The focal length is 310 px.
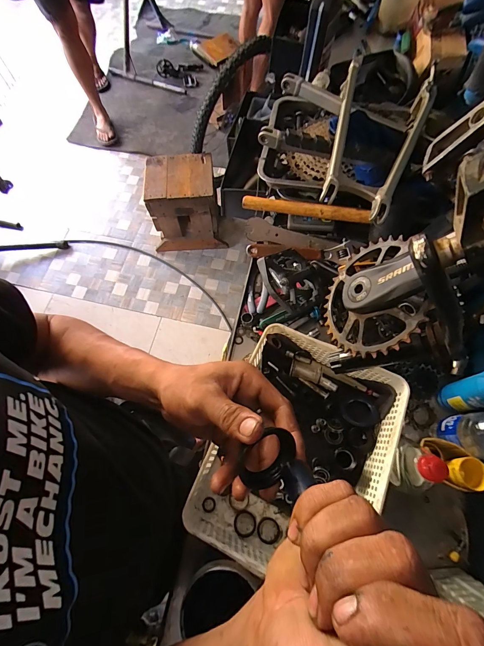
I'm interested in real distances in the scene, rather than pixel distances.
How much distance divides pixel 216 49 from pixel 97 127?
2.852 ft

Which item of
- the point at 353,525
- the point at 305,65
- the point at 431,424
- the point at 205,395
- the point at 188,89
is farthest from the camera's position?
the point at 188,89

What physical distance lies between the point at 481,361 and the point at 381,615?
541 mm

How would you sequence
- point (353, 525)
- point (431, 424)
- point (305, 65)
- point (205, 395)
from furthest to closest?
point (305, 65), point (431, 424), point (205, 395), point (353, 525)

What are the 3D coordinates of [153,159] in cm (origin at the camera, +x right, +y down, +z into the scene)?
(-40.7, -74.7, 136.9)

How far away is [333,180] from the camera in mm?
489

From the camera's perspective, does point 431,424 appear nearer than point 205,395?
No

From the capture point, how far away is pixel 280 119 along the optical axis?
2.420 feet

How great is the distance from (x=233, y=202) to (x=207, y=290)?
687 millimetres

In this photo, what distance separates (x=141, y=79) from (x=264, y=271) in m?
2.373

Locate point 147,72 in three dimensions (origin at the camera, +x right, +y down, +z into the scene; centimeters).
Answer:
(-66.5, -176.3, 209.5)

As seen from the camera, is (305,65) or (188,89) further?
(188,89)

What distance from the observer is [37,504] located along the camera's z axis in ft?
0.696

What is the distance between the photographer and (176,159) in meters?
1.386

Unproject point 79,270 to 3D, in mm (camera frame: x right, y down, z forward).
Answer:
(-865, -281, 1598)

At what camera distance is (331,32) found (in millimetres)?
730

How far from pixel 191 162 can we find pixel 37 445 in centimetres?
140.8

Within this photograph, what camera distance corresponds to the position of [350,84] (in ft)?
1.915

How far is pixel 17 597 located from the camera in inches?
7.00

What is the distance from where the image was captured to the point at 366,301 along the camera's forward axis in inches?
12.71

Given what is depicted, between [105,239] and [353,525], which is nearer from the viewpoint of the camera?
[353,525]

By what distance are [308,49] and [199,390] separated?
0.918 meters

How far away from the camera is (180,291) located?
5.164 ft
